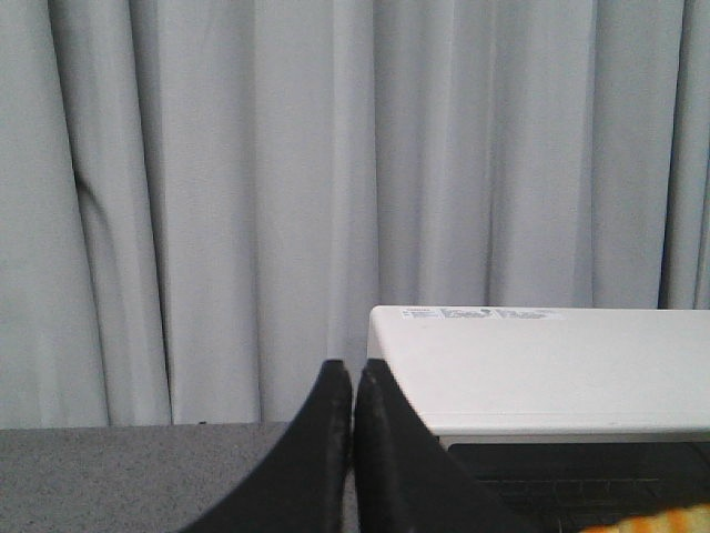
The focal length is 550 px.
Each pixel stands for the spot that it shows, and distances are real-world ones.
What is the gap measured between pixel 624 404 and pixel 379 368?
0.302m

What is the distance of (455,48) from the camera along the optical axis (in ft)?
2.000

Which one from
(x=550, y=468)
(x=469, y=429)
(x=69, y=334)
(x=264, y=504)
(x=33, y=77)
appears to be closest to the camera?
(x=264, y=504)

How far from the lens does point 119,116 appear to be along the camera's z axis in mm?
572

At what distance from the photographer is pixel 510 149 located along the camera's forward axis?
661mm

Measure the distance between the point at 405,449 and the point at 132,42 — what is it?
602mm

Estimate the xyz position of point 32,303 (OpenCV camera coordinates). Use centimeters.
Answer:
(-36.1, 6.6, 61.7)

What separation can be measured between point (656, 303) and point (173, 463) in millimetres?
632

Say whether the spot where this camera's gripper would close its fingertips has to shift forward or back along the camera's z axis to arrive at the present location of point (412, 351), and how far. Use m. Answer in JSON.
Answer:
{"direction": "forward", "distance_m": 0.296}

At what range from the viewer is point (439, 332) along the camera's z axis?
1.473 feet

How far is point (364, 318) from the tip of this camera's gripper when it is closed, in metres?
0.547

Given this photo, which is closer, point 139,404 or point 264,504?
point 264,504

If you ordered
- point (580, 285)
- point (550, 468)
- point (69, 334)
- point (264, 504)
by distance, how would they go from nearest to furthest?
point (264, 504) < point (550, 468) < point (69, 334) < point (580, 285)

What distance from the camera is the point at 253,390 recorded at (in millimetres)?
673

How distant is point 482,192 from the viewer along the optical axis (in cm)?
68.0

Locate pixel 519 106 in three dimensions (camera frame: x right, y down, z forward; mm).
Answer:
(192, -162, 644)

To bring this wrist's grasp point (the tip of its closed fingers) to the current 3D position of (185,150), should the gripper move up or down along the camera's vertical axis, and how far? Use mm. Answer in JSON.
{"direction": "up", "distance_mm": 134}

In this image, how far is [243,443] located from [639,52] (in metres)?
0.657

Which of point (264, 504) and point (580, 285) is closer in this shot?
point (264, 504)

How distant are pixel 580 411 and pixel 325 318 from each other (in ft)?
1.255

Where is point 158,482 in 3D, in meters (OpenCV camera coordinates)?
(-0.201, 0.243, 0.563)

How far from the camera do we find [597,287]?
0.730m

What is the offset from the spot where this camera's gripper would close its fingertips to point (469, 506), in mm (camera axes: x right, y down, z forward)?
(14, -2, -52)

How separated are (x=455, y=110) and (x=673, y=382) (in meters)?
0.365

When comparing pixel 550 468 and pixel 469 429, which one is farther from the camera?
pixel 550 468

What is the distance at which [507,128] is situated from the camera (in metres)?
0.660

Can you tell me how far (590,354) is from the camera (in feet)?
1.375
